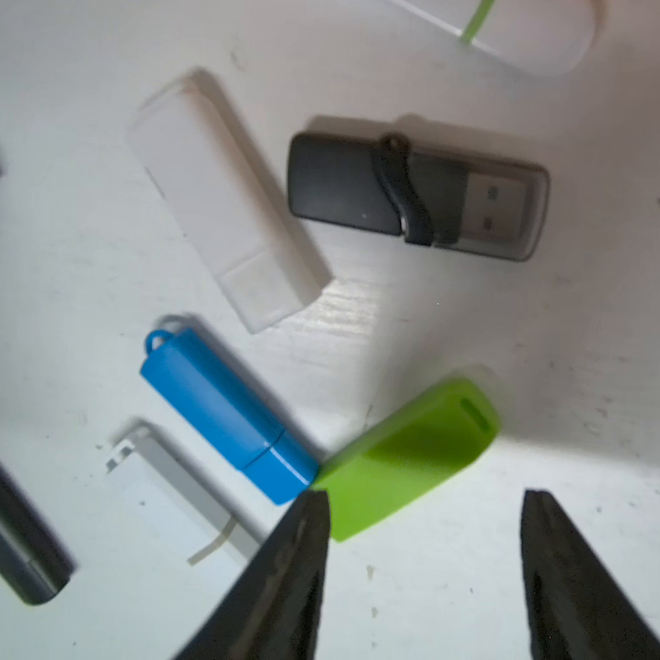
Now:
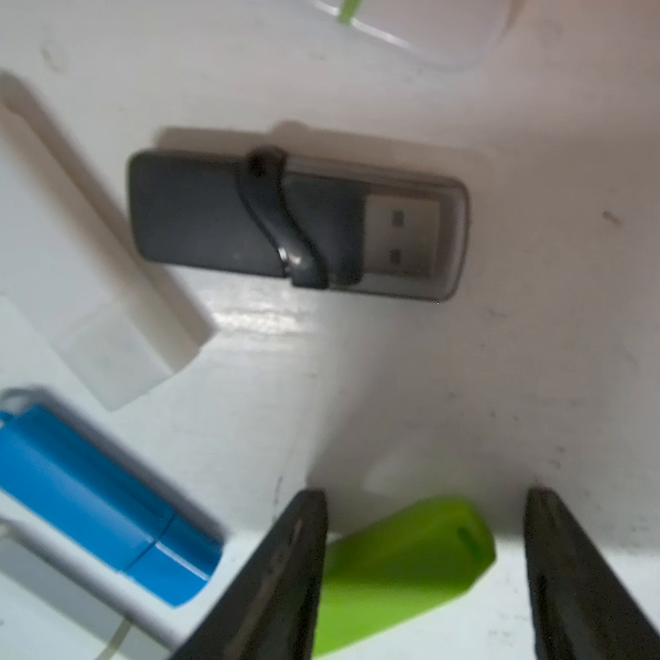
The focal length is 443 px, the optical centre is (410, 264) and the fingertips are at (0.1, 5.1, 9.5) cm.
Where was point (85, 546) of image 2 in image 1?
[214, 447]
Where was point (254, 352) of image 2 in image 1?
[361, 298]
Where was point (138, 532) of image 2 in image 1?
[259, 437]
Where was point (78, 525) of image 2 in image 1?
[213, 427]
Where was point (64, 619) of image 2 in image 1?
[190, 507]
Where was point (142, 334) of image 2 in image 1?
[284, 275]
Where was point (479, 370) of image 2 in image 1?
[544, 324]
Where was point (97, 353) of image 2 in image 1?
[249, 287]
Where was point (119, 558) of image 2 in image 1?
[240, 459]
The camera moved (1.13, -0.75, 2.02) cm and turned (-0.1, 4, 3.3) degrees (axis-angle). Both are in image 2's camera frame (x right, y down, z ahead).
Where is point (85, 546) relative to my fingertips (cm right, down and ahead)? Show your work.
In image 1: (214, 447)
Lens distortion: small
Corrected for the turn = (214, 447) rotated by (0.1, -4, -3.3) degrees = (187, 464)
Parallax in x = 187 - 85 = 102 px
Pixels from centre = 187 - 410 = -223 px
Depth = (focal length * move right - pixels from centre * move ahead) / parallax = (443 * 1.13 - (-223) * 2.02) / 102 = (500.59 - (-450.46)) / 102 = 951.05 / 102 = 9.3 cm
Right of the camera: about -6.9 cm
Down from the camera: about 5.6 cm
Offset = (right, down, depth) - fingertips = (-6.9, 5.6, 9.3) - (0.1, 5.1, 9.5) = (-7.0, 0.5, -0.2) cm
Between the fingers? no
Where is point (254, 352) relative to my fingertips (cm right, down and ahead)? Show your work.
In image 1: (361, 298)
Lens distortion: small
Corrected for the turn = (361, 298) rotated by (0.1, -4, -3.3) degrees = (331, 301)
Parallax in x = 331 - 254 = 77 px
Pixels from centre = 331 - 410 = -79 px
Depth = (focal length * move right - pixels from centre * move ahead) / parallax = (443 * 1.13 - (-79) * 2.02) / 77 = (500.59 - (-159.58)) / 77 = 660.17 / 77 = 8.6 cm
Right of the camera = (x - centre x) * depth / focal length = (254 - 410) * 8.6 / 443 = -3.0 cm
Down from the camera = (y - centre y) * depth / focal length = (352 - 264) * 8.6 / 443 = 1.7 cm
Offset = (right, down, depth) - fingertips = (-3.0, 1.7, 8.6) - (0.1, 5.1, 9.5) = (-3.1, -3.4, -0.9) cm
Between the fingers? no
